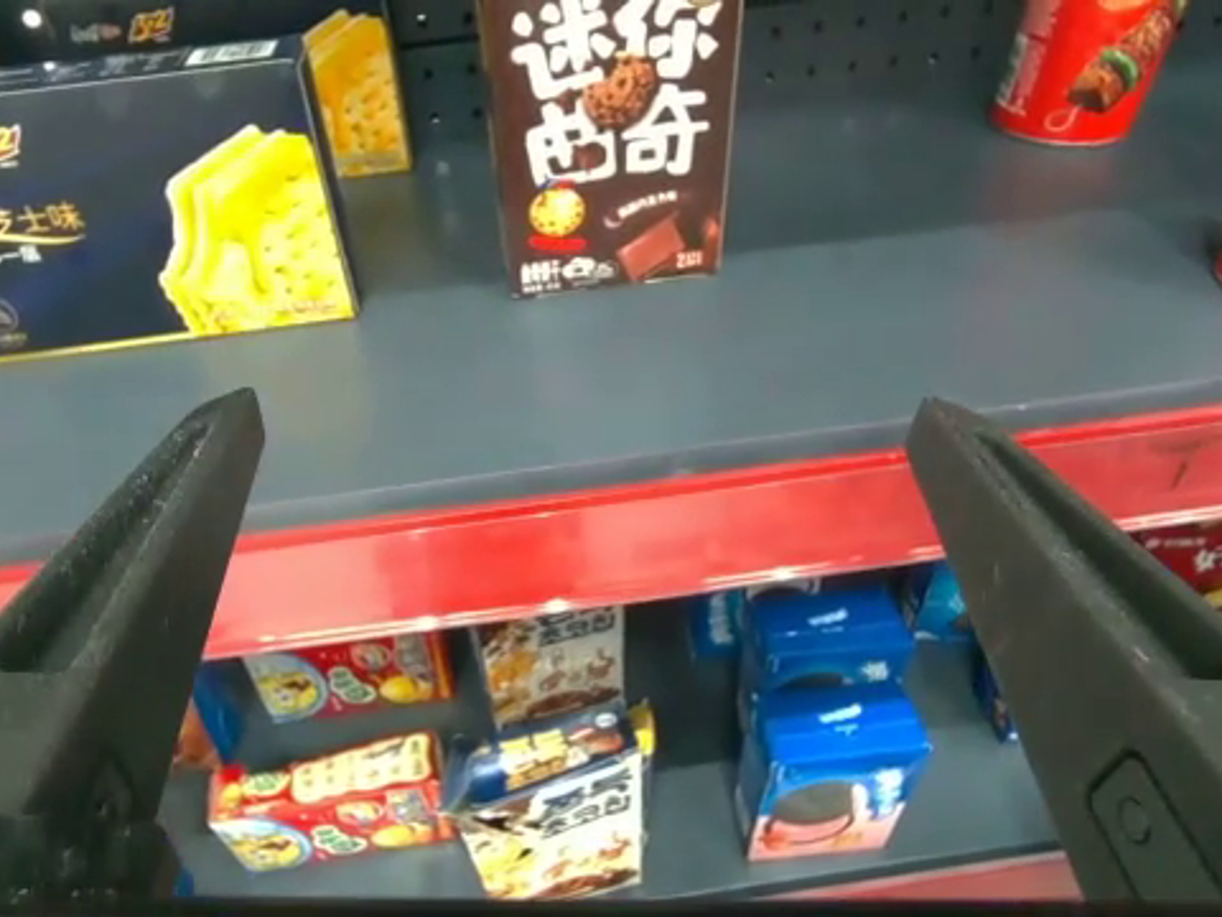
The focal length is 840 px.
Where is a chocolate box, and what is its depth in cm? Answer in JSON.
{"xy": [607, 72], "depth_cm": 29.3}
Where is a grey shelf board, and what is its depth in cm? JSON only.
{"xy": [968, 266], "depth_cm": 35.2}
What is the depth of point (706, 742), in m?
0.601
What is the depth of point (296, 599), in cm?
25.3
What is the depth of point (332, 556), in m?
0.248
